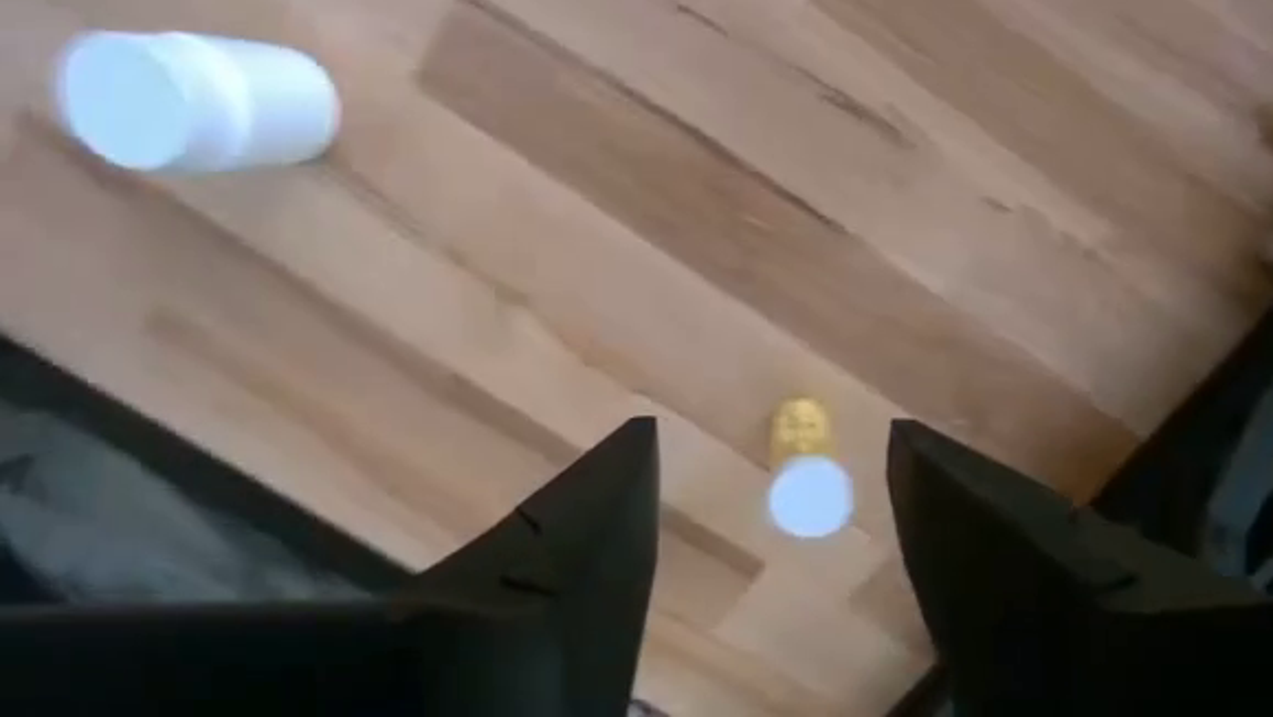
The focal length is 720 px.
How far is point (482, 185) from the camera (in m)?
0.261
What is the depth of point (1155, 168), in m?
0.245
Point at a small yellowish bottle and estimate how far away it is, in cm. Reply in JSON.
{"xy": [803, 473], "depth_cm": 22.0}
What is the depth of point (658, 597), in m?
0.307
